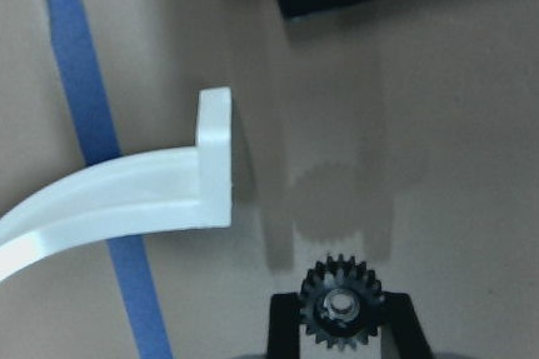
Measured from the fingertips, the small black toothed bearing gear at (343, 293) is 1.6cm away.
